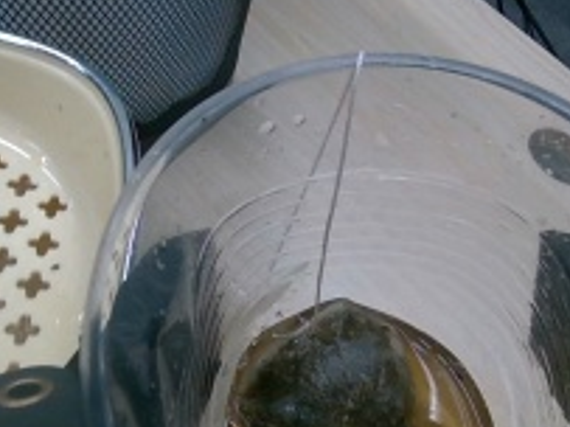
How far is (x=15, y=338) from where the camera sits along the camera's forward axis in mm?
151

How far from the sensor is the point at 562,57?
1.607 meters

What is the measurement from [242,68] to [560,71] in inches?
9.60

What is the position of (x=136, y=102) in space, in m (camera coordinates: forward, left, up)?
(0.295, 0.070, 0.052)

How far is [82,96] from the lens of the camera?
0.560ft

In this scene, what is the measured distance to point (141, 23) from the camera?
25.5cm

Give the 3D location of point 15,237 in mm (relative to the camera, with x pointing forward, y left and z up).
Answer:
(166, 72, -7)

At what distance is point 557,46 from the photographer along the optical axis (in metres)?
1.632

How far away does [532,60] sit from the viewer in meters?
0.450

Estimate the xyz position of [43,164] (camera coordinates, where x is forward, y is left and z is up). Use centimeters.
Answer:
(18.1, 6.9, 1.4)

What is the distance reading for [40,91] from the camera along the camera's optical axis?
0.574ft

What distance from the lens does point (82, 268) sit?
16.5 cm

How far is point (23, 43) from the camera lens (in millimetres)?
173

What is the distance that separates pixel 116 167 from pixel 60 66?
0.117 ft
